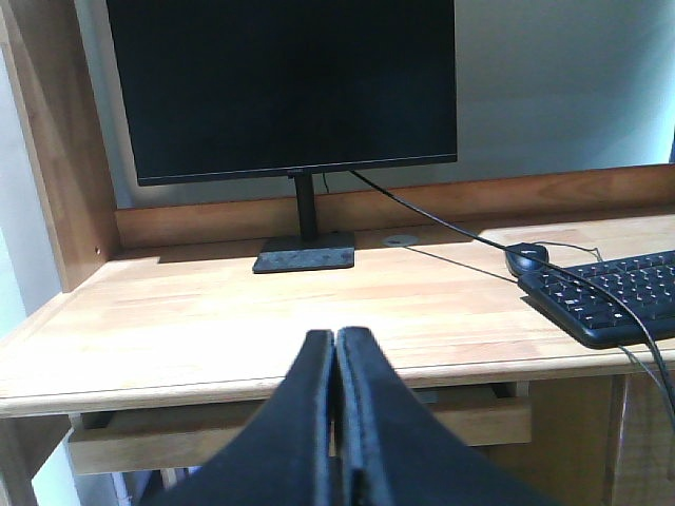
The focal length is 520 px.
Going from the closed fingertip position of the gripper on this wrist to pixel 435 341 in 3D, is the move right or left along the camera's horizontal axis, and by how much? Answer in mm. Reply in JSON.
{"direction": "right", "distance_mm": 114}

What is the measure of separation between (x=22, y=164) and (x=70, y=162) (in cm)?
7.4

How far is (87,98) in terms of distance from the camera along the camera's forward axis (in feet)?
3.136

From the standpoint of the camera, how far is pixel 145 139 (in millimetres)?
856

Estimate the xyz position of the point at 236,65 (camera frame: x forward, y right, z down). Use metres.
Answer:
(0.826, -0.160, -0.268)

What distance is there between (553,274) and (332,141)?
1.299 ft

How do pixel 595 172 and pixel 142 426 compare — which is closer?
pixel 142 426

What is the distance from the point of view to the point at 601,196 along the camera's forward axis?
104.6 centimetres

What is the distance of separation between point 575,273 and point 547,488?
1.017 feet

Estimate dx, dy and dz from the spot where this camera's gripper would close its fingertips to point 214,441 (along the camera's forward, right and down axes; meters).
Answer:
(0.478, -0.141, 0.204)

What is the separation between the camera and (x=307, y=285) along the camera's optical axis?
0.808 m

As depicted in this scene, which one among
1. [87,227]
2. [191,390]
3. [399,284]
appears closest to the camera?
[191,390]

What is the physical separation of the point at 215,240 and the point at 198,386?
52.2 centimetres

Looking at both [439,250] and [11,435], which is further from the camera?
[439,250]

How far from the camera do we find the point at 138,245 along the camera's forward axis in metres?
1.064

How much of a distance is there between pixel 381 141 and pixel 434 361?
40.7 cm

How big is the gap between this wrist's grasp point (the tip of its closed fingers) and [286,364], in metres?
0.494

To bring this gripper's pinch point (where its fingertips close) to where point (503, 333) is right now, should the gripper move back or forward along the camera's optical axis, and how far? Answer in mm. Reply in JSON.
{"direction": "forward", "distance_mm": 498}

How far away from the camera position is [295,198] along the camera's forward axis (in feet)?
3.400

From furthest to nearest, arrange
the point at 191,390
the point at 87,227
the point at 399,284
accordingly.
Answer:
the point at 87,227
the point at 399,284
the point at 191,390

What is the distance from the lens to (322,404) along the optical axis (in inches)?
3.31

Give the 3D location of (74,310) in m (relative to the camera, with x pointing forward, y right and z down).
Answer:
(0.785, -0.394, 0.112)

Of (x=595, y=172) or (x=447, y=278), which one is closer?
(x=447, y=278)

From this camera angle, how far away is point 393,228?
105.0cm

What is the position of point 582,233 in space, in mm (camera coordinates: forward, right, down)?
(924, 428, -4)

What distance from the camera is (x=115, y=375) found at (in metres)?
0.600

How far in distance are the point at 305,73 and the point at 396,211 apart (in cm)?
34.5
